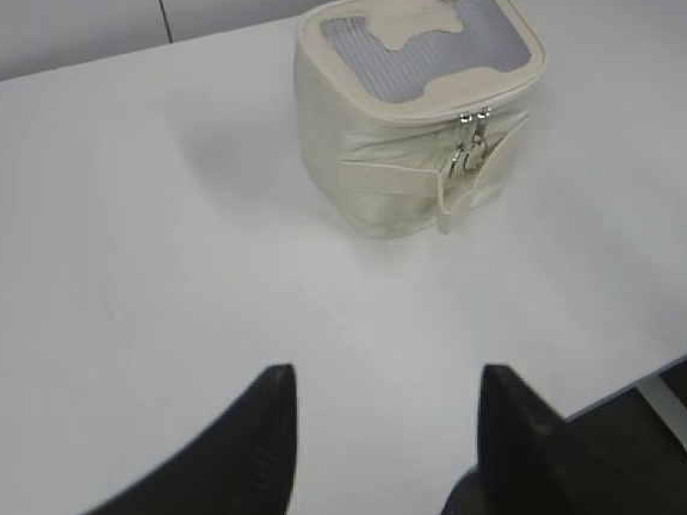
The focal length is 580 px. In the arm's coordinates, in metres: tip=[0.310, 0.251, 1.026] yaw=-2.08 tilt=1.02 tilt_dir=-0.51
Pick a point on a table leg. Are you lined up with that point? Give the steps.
Table leg: at (673, 413)
Spot straight below the gripper: below the image
Error right in the image ≈ 0.203 m
Error up in the image ≈ 0.114 m
Image right, in the arm's axes = (cos(yaw), sin(yaw)) = (cos(-2.08), sin(-2.08)) = (-0.487, -0.873)
Image up, in the arm's axes = (-sin(yaw), cos(yaw)) = (0.873, -0.487)
Move = error right × image right + error up × image up = 0.203 × (-0.487, -0.873) + 0.114 × (0.873, -0.487) = (0.001, -0.233) m
Goal = tip + move = (0.310, 0.251) + (0.001, -0.233) = (0.311, 0.018) m
Distance to move = √(0.001² + (-0.233)²) = 0.233 m
Lined up (within 0.02 m)? 0.233 ≥ 0.02, so no
